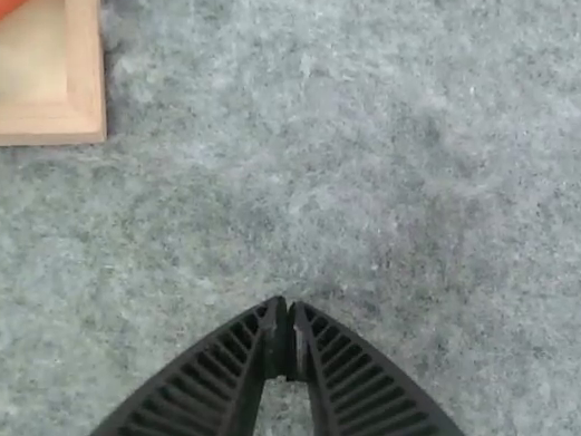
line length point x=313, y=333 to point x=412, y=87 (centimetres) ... 10.7
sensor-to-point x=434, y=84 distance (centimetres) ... 18.7
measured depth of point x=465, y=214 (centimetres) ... 17.3
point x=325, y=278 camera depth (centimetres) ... 15.6
